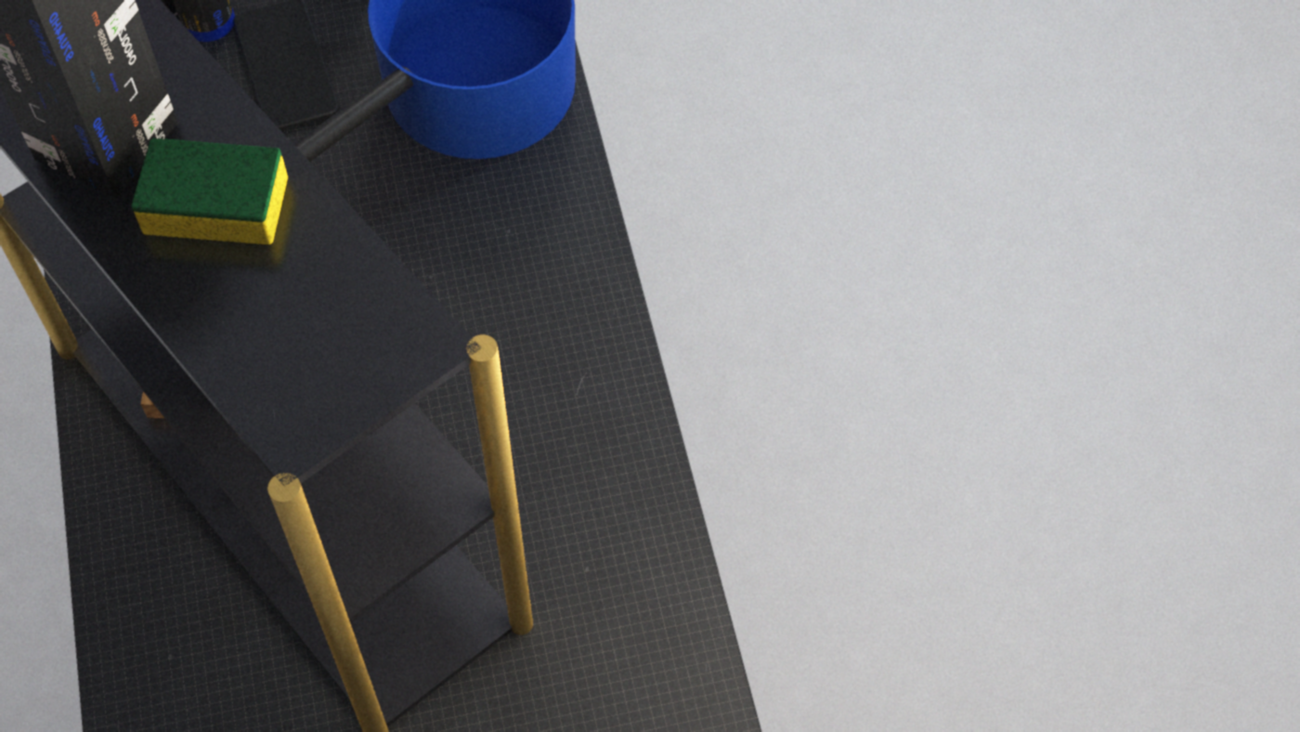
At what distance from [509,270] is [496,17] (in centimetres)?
31.1

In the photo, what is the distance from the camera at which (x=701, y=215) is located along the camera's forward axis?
2.818 metres

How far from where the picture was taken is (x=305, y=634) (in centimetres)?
159.8

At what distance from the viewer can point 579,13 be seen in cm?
301.1

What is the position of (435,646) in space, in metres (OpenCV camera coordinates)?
(-0.183, 0.239, 1.593)

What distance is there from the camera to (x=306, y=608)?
160.9 centimetres

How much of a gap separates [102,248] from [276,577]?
1.542 ft

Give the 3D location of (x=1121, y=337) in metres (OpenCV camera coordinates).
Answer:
(0.687, -0.041, 2.718)

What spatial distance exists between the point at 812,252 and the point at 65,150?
5.506 ft

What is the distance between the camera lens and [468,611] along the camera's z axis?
5.279 feet

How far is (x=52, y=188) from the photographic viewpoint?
1259 mm

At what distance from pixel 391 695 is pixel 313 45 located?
0.710m

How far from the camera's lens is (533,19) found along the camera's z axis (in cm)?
194.0

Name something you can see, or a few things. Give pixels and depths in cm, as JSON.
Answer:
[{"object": "sponge", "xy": [210, 190], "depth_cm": 121.9}]

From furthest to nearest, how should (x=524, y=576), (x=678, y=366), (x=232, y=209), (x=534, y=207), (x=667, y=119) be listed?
1. (x=667, y=119)
2. (x=678, y=366)
3. (x=534, y=207)
4. (x=524, y=576)
5. (x=232, y=209)

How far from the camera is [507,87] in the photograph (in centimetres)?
176.5

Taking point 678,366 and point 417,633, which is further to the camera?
point 678,366

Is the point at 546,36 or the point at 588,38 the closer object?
the point at 546,36
